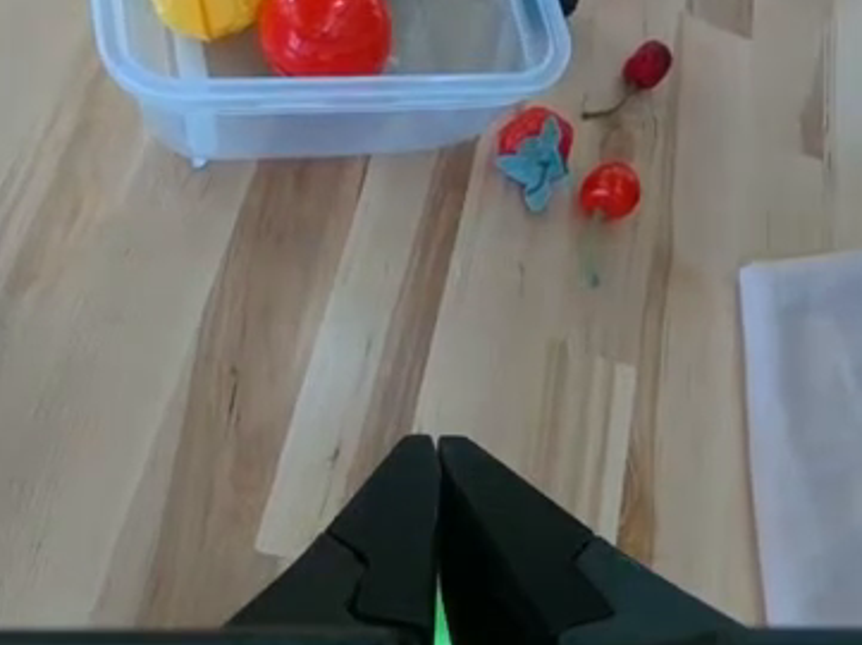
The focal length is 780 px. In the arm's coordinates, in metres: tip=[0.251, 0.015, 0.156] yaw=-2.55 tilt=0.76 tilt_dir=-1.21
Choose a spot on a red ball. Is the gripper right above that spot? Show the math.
Red ball: at (328, 15)
Going straight down, the gripper lands at: (308, 583)
Gap right in the picture ~ -0.004 m
Gap up in the picture ~ 0.209 m
Picture right, in the arm's axes = (cos(yaw), sin(yaw)) = (cos(-2.55), sin(-2.55)) = (-0.830, -0.558)
Picture up, in the arm's axes = (-sin(yaw), cos(yaw)) = (0.558, -0.830)
Move = gap right * picture right + gap up * picture up = -0.004 * (-0.830, -0.558) + 0.209 * (0.558, -0.830) = (0.120, -0.171) m
Target = tip + move = (0.251, 0.015) + (0.120, -0.171) = (0.371, -0.156) m
Length of the move = sqrt(0.120**2 + (-0.171)**2) = 0.209 m
Lined up (within 0.02 m)? 0.209 >= 0.02, so no
